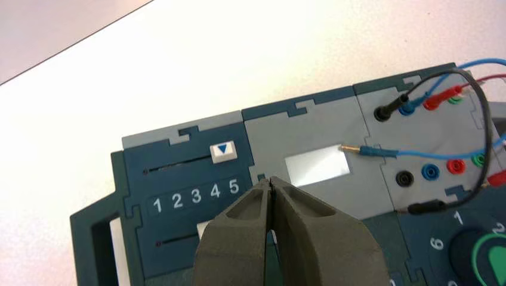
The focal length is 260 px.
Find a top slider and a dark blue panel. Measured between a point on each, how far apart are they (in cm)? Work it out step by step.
Top slider: at (223, 151), depth ≈ 19.2 cm
Dark blue panel: at (179, 179), depth ≈ 20.1 cm
Gap across the image ≈ 4.1 cm
Depth gap = 20.1 - 19.2 = 0.9 cm
Distance = √(gap across the image² + depth gap²) = √(4.1² + 0.9²) = 4.2 cm
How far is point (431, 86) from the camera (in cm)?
22.1
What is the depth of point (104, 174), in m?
0.285
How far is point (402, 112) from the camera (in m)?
0.216
